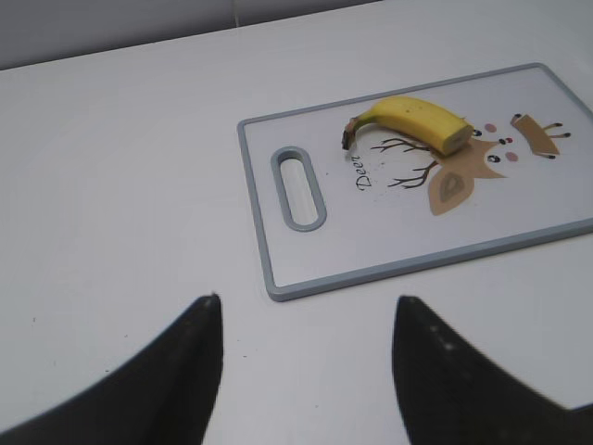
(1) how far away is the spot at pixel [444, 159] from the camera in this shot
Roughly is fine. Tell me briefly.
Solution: 45 centimeters from the camera.
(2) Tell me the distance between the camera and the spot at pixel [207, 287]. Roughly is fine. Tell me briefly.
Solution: The spot at pixel [207, 287] sits about 39 centimeters away.
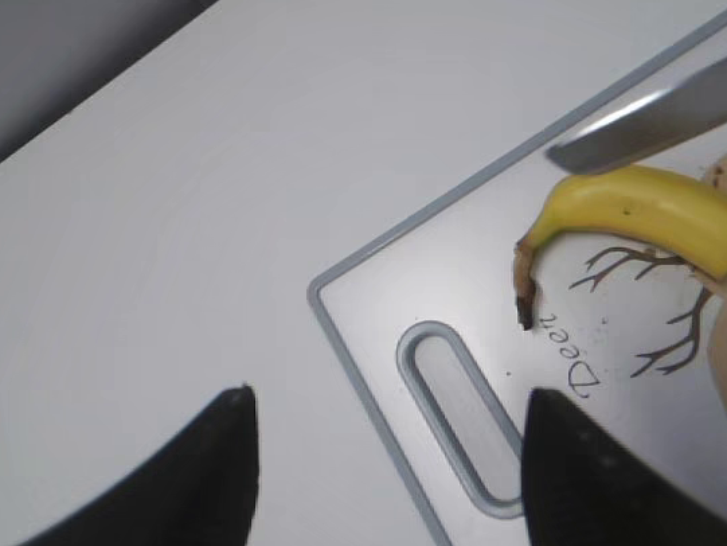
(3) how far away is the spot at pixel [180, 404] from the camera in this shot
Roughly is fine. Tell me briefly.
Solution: 41 centimeters from the camera.
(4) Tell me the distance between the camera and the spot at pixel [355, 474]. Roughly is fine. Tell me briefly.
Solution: The spot at pixel [355, 474] sits about 37 centimeters away.
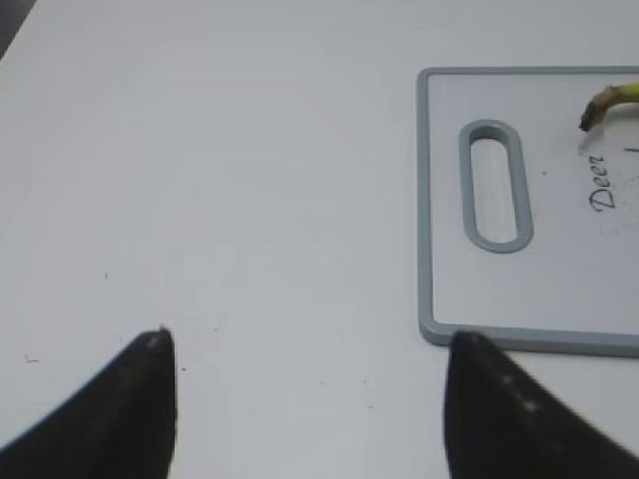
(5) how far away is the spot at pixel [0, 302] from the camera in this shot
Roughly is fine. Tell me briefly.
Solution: 41 centimeters from the camera.
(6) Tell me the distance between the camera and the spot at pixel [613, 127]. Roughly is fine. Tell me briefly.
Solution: The spot at pixel [613, 127] sits about 45 centimeters away.
